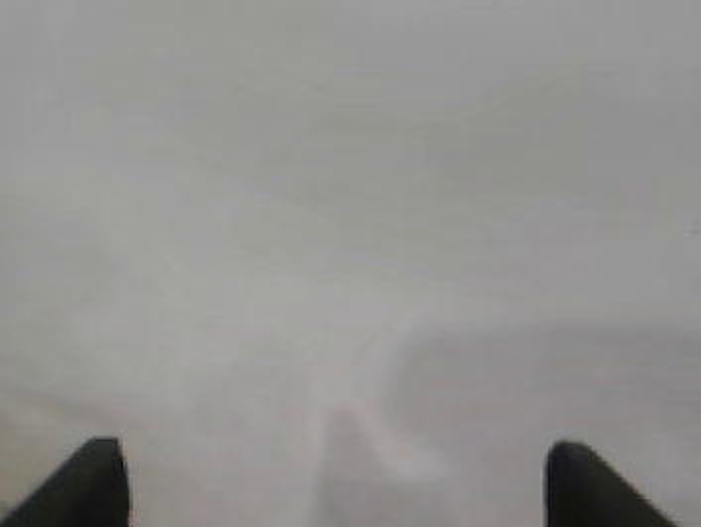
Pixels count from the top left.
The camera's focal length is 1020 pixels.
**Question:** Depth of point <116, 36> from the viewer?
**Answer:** approx. 29.6 cm

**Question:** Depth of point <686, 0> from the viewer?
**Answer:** approx. 26.7 cm

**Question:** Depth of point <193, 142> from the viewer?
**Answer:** approx. 28.2 cm

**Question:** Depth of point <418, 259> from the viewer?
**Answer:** approx. 26.2 cm

